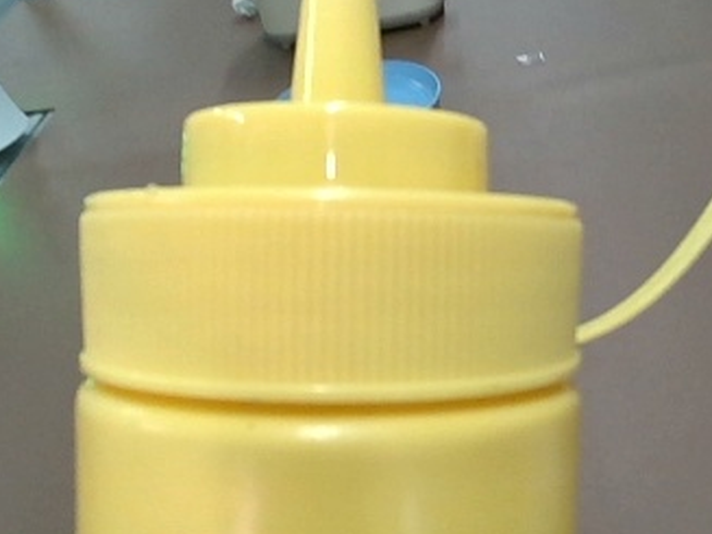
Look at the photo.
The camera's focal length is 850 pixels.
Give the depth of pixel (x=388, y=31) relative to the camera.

116.5 centimeters

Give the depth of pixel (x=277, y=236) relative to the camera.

7.4 centimeters

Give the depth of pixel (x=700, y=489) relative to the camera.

48.7 centimeters

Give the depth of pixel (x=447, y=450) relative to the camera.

7.4 centimeters

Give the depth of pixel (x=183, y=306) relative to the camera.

7.7 centimeters

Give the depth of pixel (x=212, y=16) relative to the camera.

137.4 centimeters

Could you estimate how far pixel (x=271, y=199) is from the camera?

7.4 centimeters

